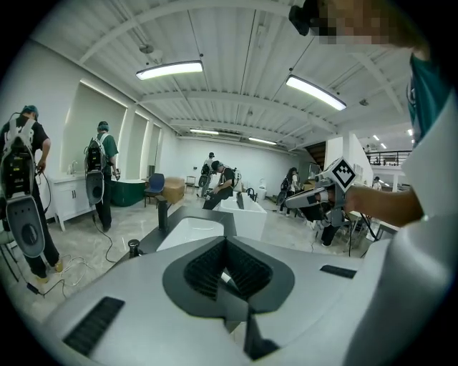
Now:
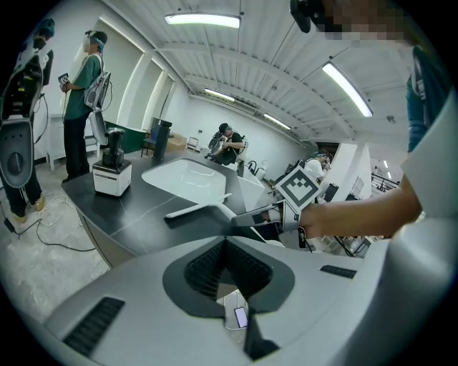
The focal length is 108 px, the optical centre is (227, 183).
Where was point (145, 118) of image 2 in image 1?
[141, 168]
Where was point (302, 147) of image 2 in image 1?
[293, 156]
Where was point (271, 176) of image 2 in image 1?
[273, 191]
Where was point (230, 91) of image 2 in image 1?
[213, 126]
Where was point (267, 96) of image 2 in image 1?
[246, 121]
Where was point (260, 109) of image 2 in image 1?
[243, 134]
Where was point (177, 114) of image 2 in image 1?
[170, 157]
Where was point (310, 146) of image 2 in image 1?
[300, 152]
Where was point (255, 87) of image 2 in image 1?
[234, 117]
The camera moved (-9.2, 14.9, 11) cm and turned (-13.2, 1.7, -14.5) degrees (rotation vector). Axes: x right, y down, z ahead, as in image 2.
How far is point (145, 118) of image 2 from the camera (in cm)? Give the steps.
Match in image 1: (141, 168)
Lens distortion: too large to triangulate
Depth: about 271.0 cm
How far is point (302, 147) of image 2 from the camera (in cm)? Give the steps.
Match in image 1: (293, 156)
Lens distortion: too large to triangulate
Depth: about 478.7 cm
